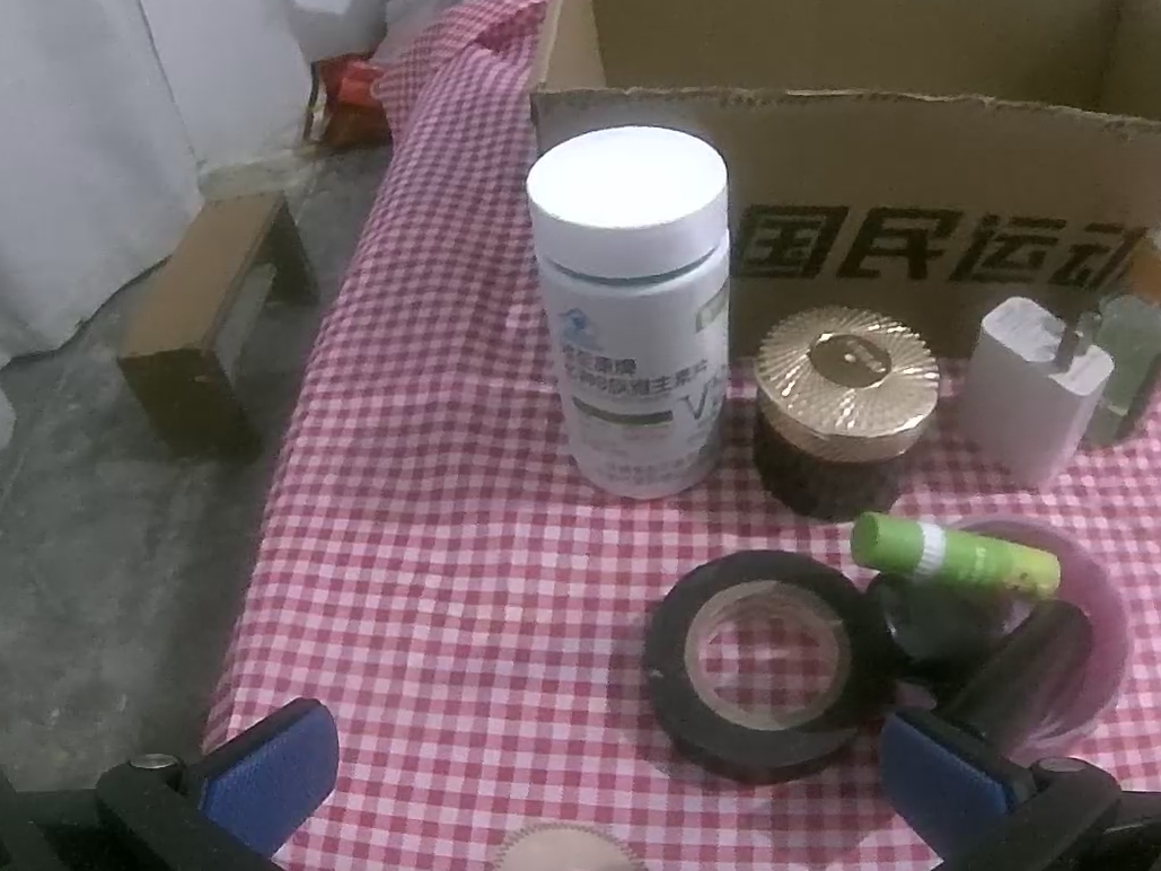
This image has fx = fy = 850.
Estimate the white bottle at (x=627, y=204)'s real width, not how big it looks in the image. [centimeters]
4.7

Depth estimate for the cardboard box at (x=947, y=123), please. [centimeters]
21.4

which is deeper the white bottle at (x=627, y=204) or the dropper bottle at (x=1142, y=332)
dropper bottle

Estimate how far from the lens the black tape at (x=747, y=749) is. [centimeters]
20.6

